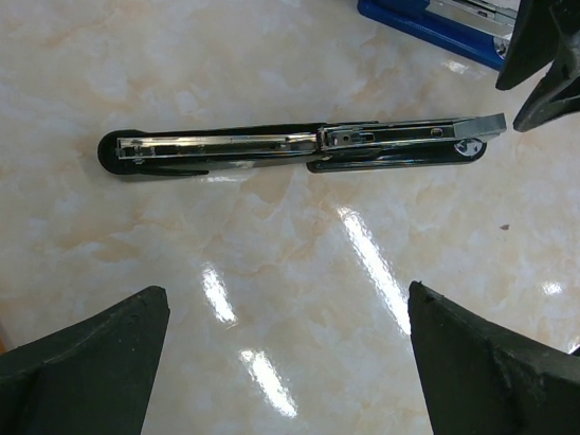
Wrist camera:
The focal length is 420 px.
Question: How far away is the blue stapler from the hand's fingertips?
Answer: About 30.8 centimetres straight-line.

